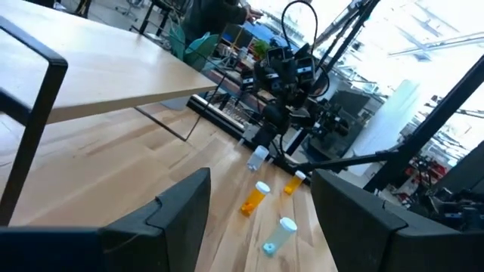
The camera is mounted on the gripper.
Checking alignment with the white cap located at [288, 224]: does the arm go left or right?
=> right
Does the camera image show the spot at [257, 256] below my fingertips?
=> yes
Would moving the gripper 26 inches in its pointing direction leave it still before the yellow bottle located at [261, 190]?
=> no
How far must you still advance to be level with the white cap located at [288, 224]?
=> 8.1 inches
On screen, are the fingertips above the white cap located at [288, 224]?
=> yes
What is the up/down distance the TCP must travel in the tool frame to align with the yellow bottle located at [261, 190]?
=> down 7.0 inches
